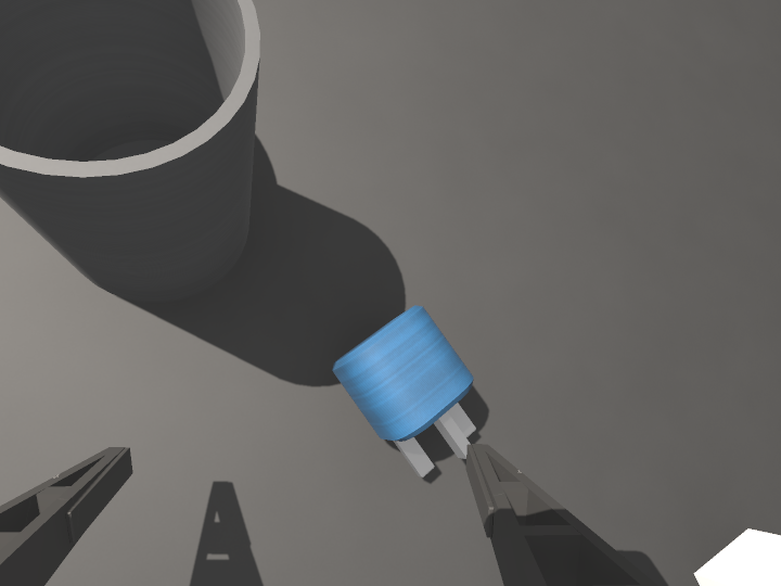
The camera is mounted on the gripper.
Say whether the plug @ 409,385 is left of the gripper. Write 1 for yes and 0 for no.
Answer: 0
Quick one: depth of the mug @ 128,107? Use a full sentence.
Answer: The scene depth at the mug @ 128,107 is 17.0 cm.
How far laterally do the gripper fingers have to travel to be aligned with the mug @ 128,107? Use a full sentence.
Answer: Compared with the fingertips, the mug @ 128,107 sits off to the side by 6.3 cm to the left.
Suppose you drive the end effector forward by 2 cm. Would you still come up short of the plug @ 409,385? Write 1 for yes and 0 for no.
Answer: 1
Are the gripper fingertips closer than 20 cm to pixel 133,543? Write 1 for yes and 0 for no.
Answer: 1
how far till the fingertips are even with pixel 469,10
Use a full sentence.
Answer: The forward offset of pixel 469,10 from the gripper's fingertips along the gripper's axis is 16.3 cm.
